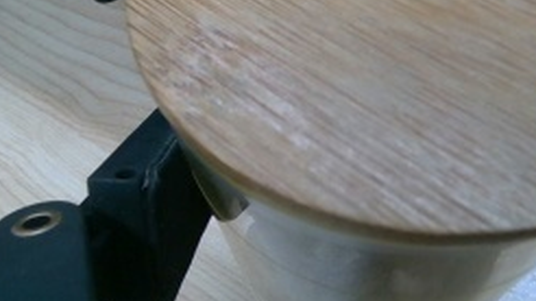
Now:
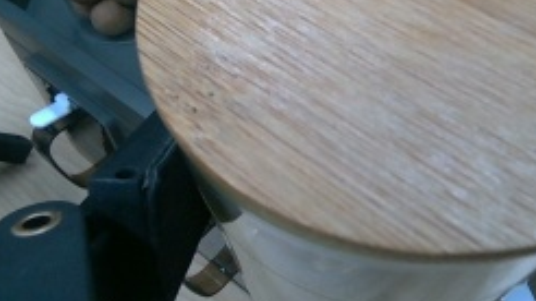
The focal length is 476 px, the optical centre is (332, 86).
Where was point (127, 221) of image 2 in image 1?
on the gripper
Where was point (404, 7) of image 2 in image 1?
moved
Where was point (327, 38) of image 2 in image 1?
moved
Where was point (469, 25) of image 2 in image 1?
moved
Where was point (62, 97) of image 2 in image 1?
out of view
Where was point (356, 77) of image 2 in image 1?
moved
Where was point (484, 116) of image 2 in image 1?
moved
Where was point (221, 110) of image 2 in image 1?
moved
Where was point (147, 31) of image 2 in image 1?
moved
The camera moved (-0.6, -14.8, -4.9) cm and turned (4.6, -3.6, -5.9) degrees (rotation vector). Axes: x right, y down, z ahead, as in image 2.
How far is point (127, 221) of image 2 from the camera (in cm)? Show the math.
Same point in image 1: it moves with the camera, so can't triangulate
Estimated depth ≈ 6.9 cm
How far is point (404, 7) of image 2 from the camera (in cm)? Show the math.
Same point in image 1: it moved, so can't triangulate
Estimated depth ≈ 6.3 cm
